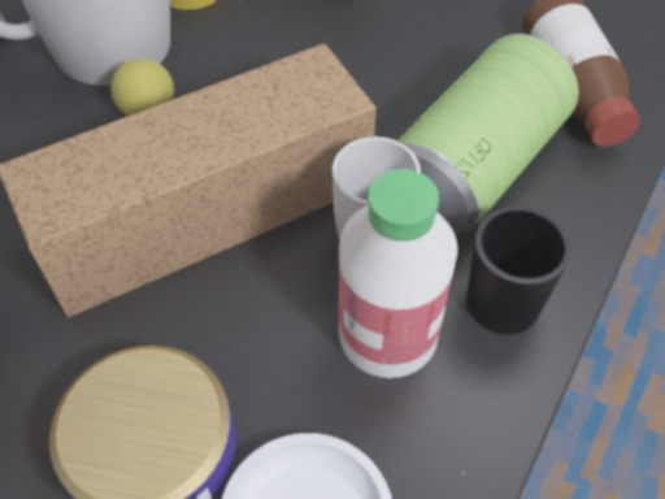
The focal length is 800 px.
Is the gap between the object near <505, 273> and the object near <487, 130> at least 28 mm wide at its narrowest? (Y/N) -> N.
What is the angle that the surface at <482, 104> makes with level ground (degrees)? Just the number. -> 2
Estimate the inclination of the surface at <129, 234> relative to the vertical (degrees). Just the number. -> 0
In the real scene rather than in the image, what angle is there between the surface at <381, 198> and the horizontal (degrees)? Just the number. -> 0
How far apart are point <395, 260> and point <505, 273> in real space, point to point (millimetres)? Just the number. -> 131
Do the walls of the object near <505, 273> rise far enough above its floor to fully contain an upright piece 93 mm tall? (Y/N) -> N.
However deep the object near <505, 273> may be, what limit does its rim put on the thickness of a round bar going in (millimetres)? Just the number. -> 43
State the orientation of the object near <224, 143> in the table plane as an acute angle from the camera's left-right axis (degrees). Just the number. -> 29
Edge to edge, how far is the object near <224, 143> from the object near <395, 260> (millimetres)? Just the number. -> 67
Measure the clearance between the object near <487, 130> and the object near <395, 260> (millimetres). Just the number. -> 42
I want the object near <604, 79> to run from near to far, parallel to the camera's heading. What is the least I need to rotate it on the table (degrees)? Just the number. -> 12
